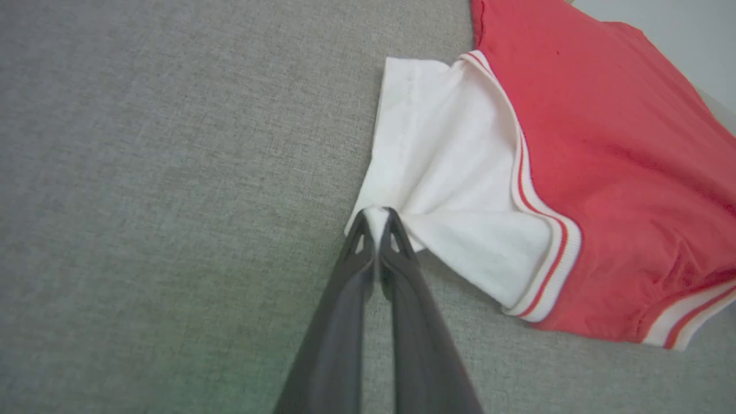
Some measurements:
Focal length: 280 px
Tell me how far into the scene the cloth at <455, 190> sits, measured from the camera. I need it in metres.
0.129 metres
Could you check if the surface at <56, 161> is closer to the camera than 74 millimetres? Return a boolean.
false
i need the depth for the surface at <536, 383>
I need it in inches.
4.7 inches
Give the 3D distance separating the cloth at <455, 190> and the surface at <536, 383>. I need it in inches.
3.7 inches
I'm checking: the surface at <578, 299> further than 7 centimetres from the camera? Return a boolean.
true
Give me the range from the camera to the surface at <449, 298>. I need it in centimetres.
12.0 centimetres
